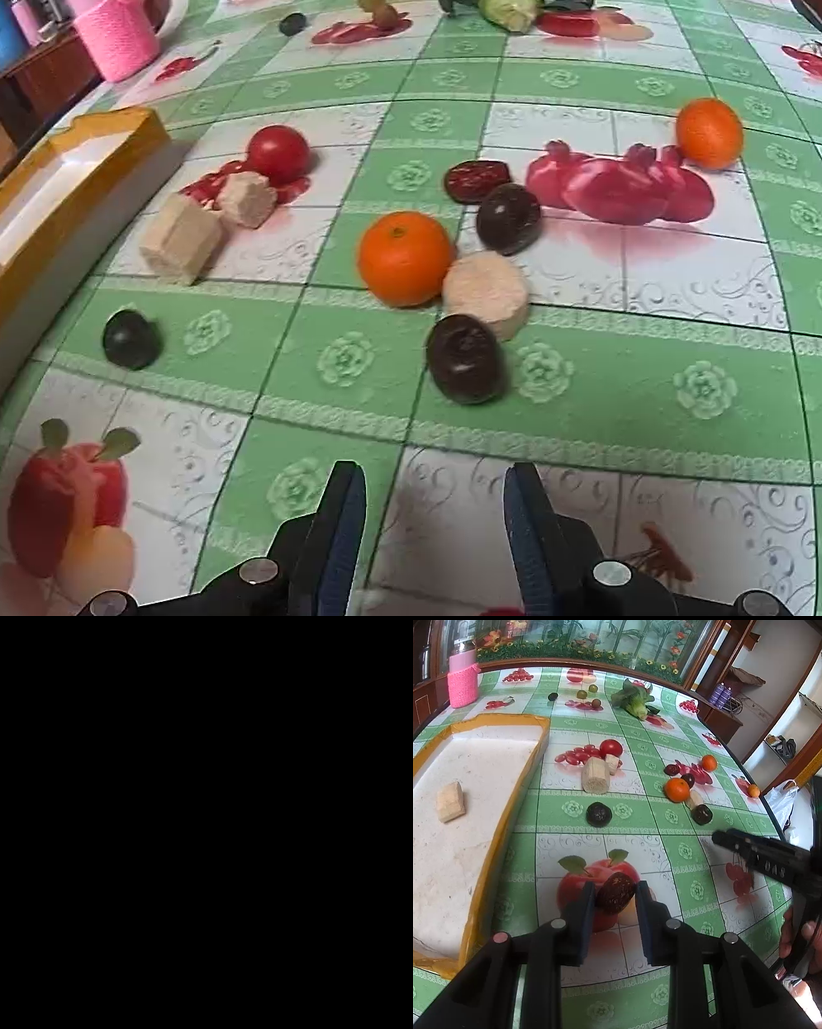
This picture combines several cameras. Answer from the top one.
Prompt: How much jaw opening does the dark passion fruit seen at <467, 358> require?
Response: 24mm

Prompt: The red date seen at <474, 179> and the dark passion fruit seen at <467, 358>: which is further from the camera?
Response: the red date

